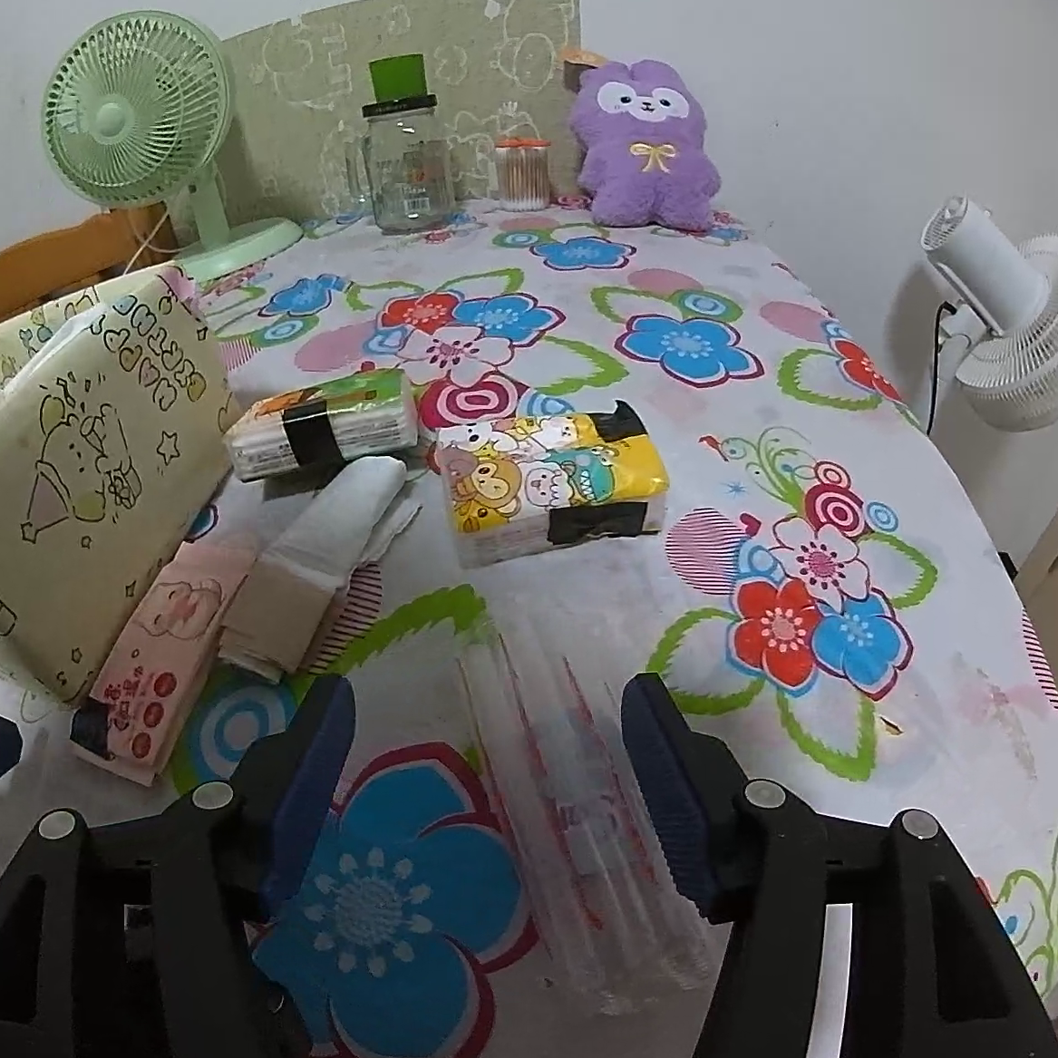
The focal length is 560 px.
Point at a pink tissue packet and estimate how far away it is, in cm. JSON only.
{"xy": [135, 709], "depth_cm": 14.8}
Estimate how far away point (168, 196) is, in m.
0.414
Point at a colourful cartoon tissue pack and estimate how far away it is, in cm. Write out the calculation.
Pixel: (528, 484)
Edges: (447, 499), (659, 458)
Apparent size = sqrt((659 - 447)^2 + (499 - 458)^2) = 216 px
Physical size: about 7.2 cm
Distance from the camera = focal length * physical size / apparent size = 560 * 7.2 / 216 = 18.7 cm
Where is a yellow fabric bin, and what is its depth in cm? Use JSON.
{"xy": [14, 546], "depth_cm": 11.9}
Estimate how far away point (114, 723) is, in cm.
14.6
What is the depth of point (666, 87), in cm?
40.8
